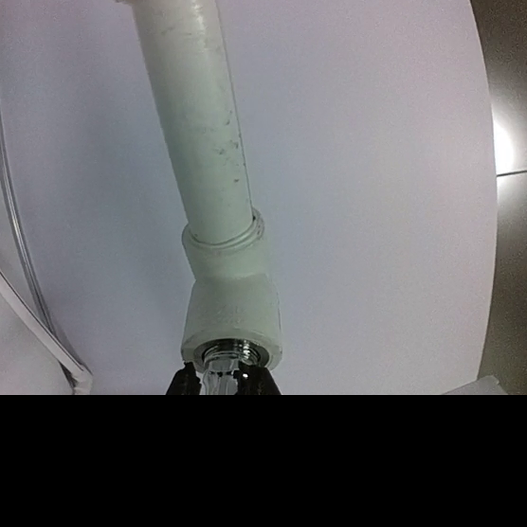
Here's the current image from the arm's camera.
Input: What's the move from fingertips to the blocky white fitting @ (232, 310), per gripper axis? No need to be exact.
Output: right: 0 centimeters, up: 1 centimeter, forward: 2 centimeters
